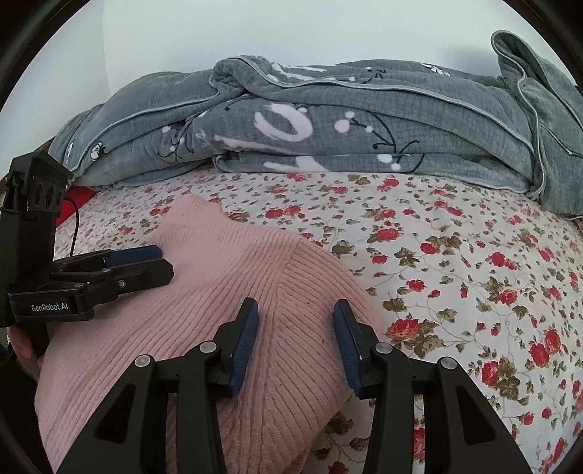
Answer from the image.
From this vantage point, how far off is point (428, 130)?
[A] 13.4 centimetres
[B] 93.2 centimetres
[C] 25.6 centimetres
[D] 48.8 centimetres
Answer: C
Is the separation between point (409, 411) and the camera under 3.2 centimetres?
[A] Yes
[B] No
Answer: B
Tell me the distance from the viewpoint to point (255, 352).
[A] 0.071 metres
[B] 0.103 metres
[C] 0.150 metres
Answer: B
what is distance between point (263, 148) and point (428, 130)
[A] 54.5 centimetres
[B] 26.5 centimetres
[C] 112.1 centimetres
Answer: B
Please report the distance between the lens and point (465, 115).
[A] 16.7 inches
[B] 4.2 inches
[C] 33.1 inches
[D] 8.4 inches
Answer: D
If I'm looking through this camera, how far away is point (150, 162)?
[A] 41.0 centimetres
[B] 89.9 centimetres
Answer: A
